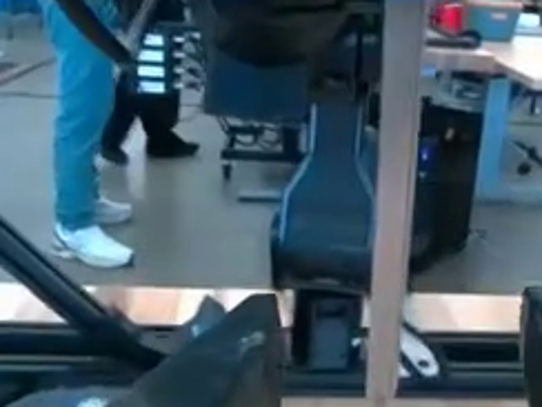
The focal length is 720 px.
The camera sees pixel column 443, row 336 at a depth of 60 centimetres.
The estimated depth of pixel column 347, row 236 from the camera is 50 centimetres.
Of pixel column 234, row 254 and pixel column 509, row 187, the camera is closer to pixel column 234, row 254.
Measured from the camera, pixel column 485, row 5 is 251 centimetres away.
